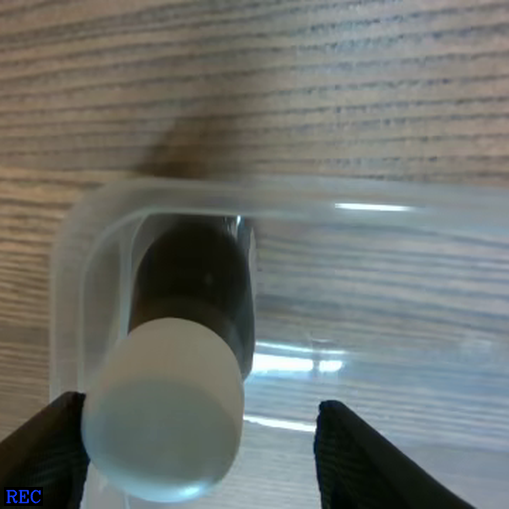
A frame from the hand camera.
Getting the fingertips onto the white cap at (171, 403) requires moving 0.2 in left, 0.6 in up and 0.5 in back.
